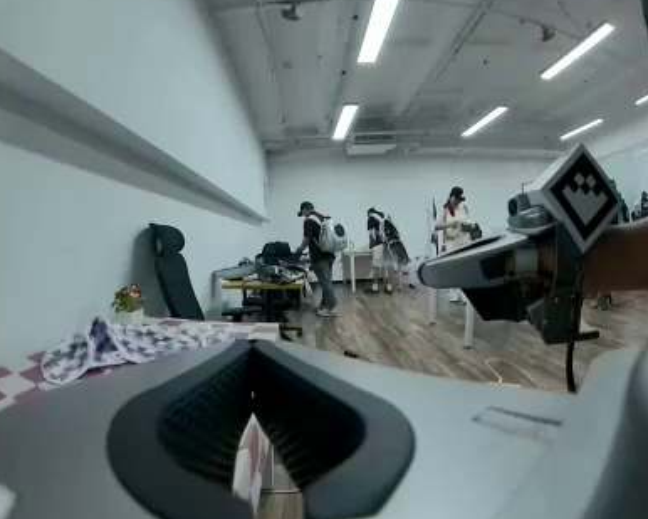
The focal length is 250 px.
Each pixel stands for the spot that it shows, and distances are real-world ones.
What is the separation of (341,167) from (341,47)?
2.926 meters

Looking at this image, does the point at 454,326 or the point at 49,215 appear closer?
the point at 49,215

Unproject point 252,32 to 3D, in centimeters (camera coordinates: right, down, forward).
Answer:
(-58.0, -230.0, 189.0)

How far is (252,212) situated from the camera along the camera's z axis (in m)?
3.468

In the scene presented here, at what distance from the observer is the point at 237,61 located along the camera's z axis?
88.96 inches

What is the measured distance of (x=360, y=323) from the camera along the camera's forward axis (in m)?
3.185

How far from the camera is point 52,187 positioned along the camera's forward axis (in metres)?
0.454

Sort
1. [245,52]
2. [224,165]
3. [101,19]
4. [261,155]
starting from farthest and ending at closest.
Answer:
[261,155]
[245,52]
[224,165]
[101,19]

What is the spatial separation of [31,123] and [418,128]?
5.828m

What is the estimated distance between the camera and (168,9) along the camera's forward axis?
76.2 cm

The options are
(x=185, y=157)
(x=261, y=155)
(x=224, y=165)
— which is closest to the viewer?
(x=185, y=157)

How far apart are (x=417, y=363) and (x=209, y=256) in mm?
1932

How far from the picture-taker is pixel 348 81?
322.3cm

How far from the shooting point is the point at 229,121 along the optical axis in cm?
208.7

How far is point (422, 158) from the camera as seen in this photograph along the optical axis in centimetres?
559.1

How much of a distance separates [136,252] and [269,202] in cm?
443.0

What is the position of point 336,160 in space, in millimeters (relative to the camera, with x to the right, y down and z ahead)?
(343, -2135, 5366)

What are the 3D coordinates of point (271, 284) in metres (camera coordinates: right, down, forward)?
(-0.376, 0.190, 1.836)

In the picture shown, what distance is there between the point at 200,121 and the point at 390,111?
165.87 inches

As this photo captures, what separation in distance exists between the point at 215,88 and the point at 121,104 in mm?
1400

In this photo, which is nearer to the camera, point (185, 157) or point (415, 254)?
point (185, 157)

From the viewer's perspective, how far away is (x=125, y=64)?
541 millimetres

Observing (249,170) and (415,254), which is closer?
(249,170)
